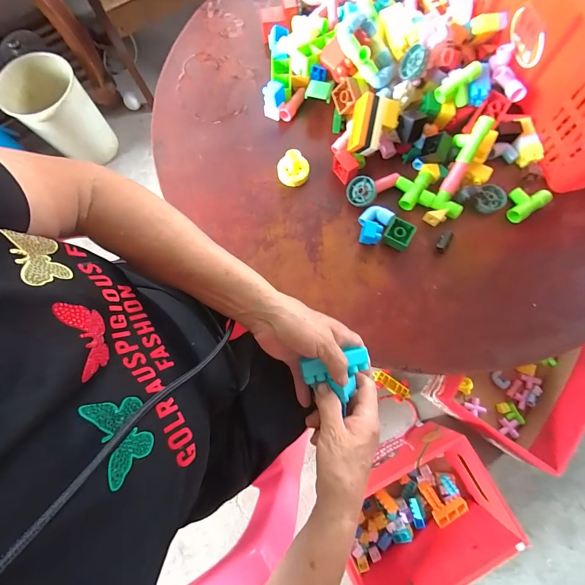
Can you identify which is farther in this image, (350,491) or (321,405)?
(321,405)

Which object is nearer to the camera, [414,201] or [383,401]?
[414,201]

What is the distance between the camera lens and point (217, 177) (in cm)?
45.3

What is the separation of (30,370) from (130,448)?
0.084 metres

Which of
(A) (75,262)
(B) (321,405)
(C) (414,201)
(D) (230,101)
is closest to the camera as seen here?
(A) (75,262)

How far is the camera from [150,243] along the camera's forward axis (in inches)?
10.76

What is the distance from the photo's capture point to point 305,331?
0.266m

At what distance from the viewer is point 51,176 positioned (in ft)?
0.792

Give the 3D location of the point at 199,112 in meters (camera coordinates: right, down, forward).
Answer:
(-0.152, -0.293, 0.484)

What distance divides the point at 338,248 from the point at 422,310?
5.39 inches

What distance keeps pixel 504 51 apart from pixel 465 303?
377mm

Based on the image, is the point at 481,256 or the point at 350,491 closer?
the point at 350,491

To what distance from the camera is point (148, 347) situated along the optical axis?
0.270m

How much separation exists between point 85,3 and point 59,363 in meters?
1.701

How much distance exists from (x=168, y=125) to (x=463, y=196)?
1.490 feet

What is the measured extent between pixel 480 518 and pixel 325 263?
2.691 ft

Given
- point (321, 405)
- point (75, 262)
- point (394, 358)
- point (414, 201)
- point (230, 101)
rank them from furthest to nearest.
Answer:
point (230, 101)
point (414, 201)
point (394, 358)
point (321, 405)
point (75, 262)

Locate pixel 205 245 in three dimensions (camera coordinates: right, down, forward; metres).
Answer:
(-0.083, -0.045, 0.283)

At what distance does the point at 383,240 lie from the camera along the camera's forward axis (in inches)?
16.11

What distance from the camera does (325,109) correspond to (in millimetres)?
463

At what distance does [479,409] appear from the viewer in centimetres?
87.7

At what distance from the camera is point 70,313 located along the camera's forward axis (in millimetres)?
202

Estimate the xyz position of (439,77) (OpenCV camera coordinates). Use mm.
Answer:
(212, -311, 430)
